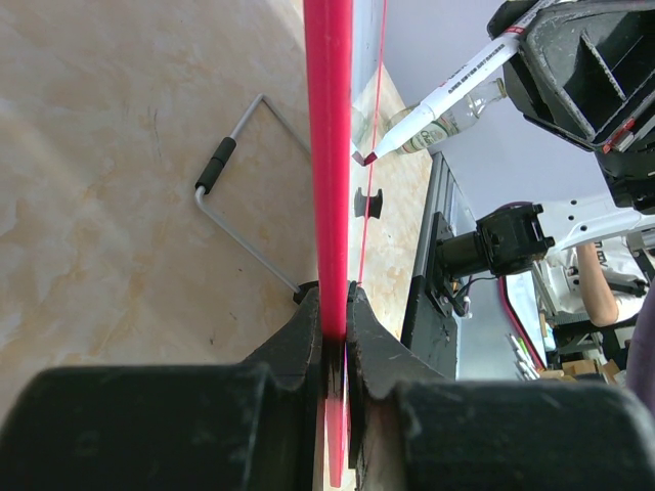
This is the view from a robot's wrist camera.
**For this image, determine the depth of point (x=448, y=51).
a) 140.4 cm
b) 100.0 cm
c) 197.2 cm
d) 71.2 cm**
d

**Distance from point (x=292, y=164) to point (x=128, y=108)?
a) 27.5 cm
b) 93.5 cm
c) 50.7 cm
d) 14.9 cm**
d

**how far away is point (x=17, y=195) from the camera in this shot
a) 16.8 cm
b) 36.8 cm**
a

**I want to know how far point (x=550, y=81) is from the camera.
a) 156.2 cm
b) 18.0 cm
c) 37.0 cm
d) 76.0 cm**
b

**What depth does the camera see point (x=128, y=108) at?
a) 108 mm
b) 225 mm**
b

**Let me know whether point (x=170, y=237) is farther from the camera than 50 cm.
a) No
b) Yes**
a

